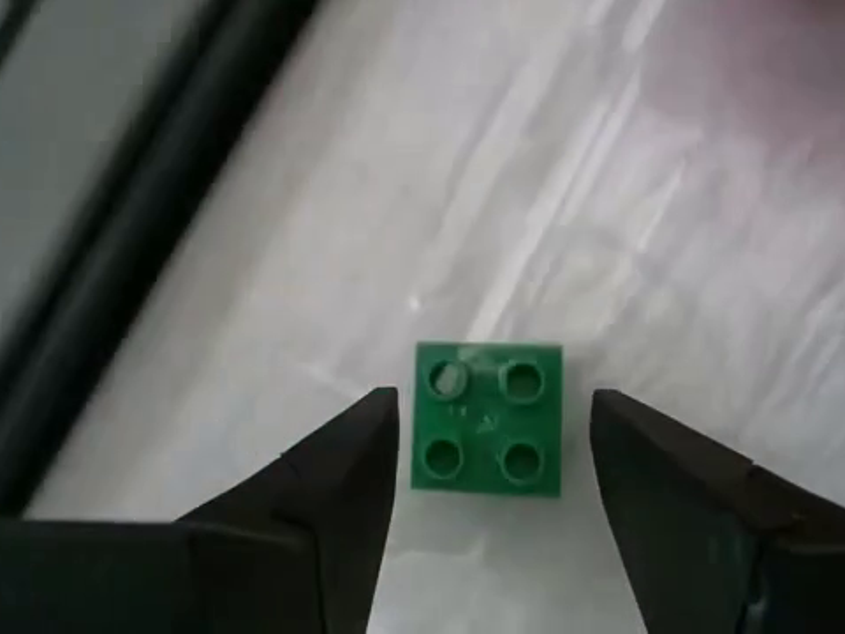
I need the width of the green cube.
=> 3.0 centimetres
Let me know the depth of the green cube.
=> 11.9 centimetres
